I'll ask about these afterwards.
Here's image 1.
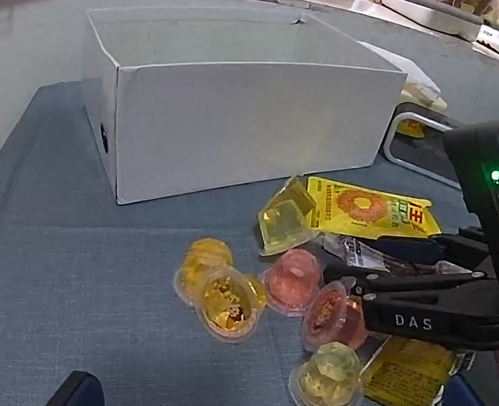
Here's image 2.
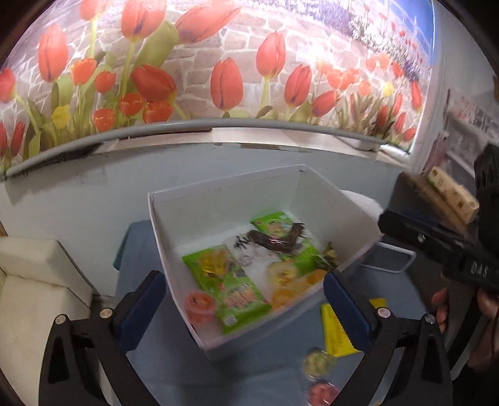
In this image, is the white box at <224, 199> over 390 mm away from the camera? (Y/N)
N
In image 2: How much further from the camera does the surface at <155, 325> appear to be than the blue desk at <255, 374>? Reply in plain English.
It's 31 mm deeper.
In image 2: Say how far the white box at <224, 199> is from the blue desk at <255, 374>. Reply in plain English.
It's about 262 mm.
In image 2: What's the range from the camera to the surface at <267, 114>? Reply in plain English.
Estimated at 344 mm.
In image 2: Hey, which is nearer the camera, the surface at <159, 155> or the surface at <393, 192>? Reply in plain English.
The surface at <159, 155> is nearer.
